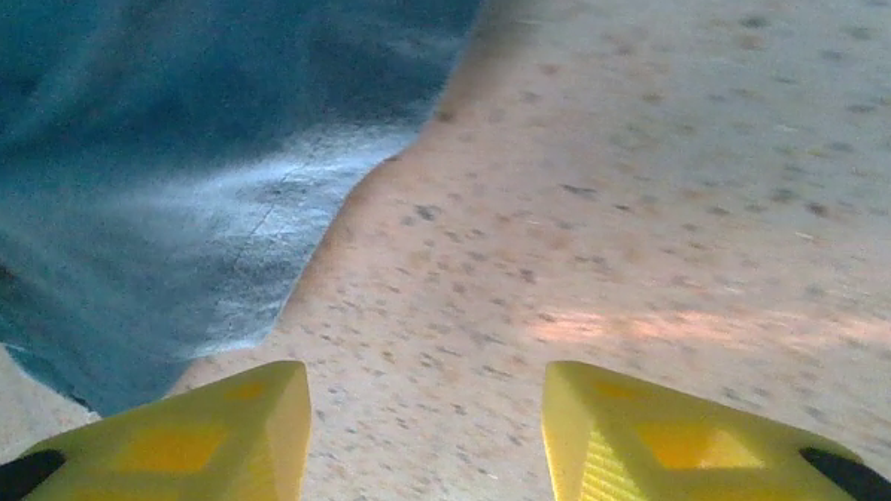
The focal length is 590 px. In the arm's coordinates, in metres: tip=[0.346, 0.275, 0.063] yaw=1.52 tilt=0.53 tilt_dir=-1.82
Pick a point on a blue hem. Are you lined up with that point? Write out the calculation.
Blue hem: pixel (163, 33)
Spot straight below the gripper: (536, 254)
Error right in the image ≈ -0.100 m
Error up in the image ≈ 0.047 m
Image right, in the arm's axes = (cos(yaw), sin(yaw)) = (cos(1.52), sin(1.52)) = (0.051, 0.999)
Image up, in the arm's axes = (-sin(yaw), cos(yaw)) = (-0.999, 0.051)
Move = error right × image right + error up × image up = -0.100 × (0.051, 0.999) + 0.047 × (-0.999, 0.051) = (-0.052, -0.098) m
Goal = tip + move = (0.346, 0.275) + (-0.052, -0.098) = (0.294, 0.177) m
Length of the move = √((-0.052)² + (-0.098)²) = 0.111 m
Lined up (within 0.02 m)? 0.111 ≥ 0.02, so no
